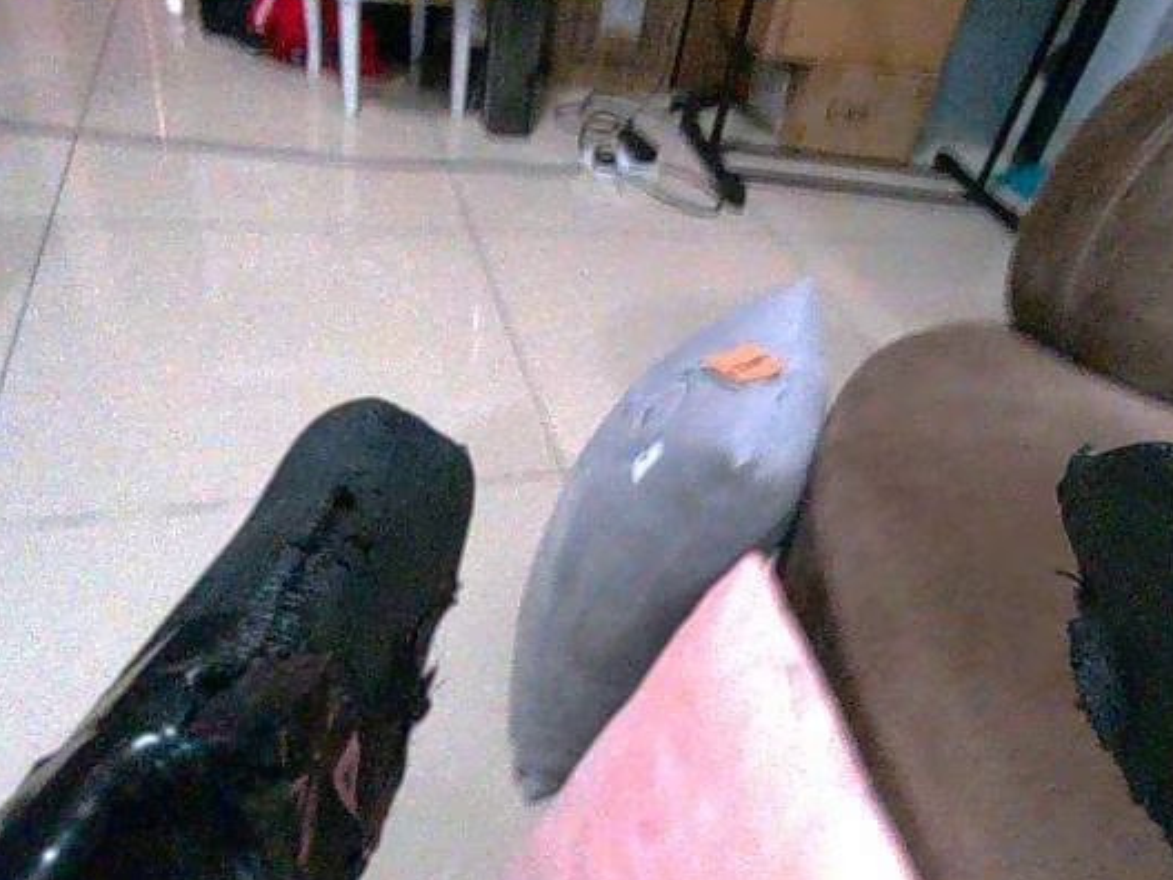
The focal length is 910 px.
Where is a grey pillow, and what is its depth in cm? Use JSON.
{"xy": [656, 496], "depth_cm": 57.0}
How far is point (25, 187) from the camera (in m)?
1.234
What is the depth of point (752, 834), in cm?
39.5
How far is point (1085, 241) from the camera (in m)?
0.666
